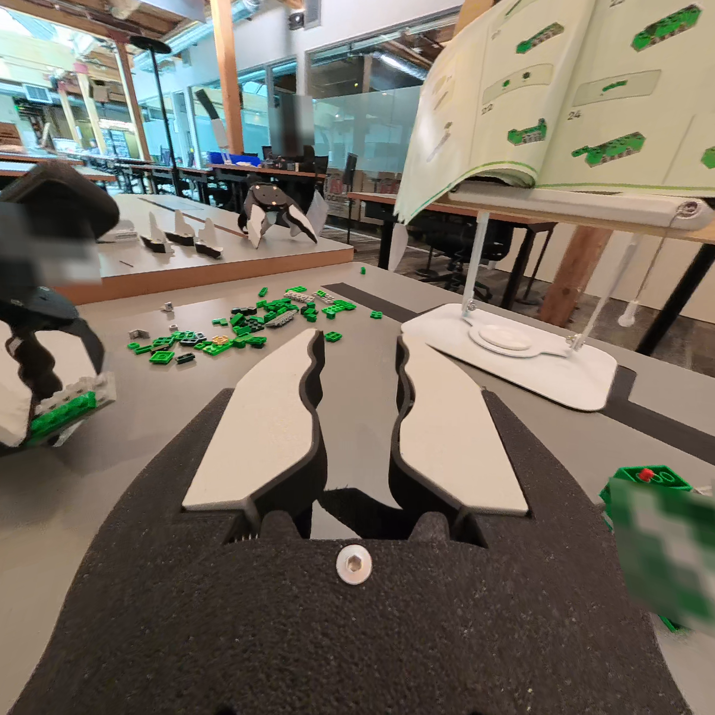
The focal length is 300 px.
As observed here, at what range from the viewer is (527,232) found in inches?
64.56

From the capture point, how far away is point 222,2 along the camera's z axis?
368.1 cm

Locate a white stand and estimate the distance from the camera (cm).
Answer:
[514,356], 34.0 cm

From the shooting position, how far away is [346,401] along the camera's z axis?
260mm

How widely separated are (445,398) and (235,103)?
5.72m

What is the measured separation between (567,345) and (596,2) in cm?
31.6

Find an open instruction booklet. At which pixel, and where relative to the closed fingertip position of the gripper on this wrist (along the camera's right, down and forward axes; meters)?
(561,97), offset (0.173, -0.211, 0.111)

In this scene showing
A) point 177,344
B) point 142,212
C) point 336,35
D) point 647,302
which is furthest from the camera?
point 336,35

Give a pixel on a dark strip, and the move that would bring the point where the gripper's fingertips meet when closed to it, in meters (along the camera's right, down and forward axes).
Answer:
[387, 305], offset (0.046, -0.070, 0.321)

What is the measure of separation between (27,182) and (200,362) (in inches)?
6.46

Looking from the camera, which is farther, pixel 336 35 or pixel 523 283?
pixel 336 35

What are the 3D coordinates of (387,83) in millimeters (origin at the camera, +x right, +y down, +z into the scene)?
(398, -3644, 3986)

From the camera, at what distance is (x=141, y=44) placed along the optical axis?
3.21 metres

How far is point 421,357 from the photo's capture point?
107mm

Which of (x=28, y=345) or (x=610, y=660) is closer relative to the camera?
(x=610, y=660)

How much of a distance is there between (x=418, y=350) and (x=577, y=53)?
1.086ft

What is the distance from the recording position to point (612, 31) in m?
0.24

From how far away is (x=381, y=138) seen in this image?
13.933 ft

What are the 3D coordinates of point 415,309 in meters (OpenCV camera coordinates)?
(0.089, -0.074, 0.460)

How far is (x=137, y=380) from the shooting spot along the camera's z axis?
26.3 centimetres
